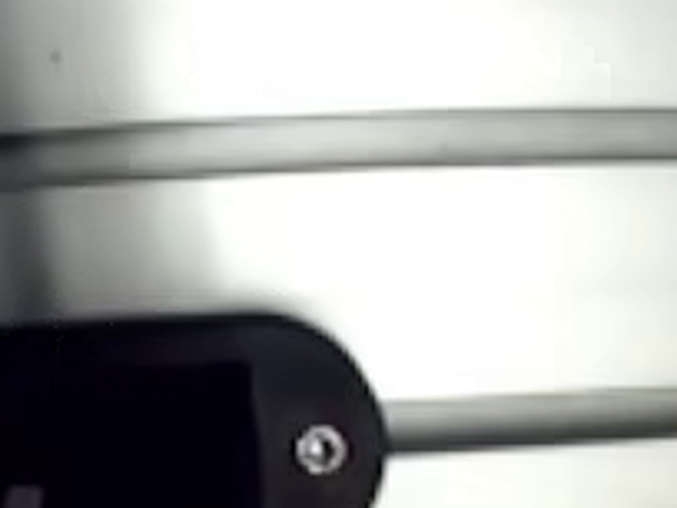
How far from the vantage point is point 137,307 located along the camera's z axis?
0.21m

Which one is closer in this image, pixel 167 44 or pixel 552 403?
pixel 167 44

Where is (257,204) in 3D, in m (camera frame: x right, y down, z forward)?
(-0.013, -0.008, 0.212)

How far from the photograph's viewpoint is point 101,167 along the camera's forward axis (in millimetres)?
214

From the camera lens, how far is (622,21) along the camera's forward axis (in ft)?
0.71

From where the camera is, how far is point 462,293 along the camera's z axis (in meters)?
0.22

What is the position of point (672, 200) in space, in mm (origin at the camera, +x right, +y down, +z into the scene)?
(59, -10, 220)

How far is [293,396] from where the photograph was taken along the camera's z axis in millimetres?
205

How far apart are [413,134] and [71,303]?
0.214 ft

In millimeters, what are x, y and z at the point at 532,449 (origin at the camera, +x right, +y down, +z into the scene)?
(35, 34, 224)

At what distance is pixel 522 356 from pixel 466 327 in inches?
0.45

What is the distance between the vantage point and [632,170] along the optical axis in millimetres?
219

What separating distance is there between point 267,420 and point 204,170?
0.142 ft

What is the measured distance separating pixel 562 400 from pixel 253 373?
6.0 cm

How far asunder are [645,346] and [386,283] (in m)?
0.05

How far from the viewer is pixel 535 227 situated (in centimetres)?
21.8

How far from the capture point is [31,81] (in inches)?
8.09

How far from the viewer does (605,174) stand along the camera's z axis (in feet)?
0.71

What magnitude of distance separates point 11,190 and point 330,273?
55 millimetres
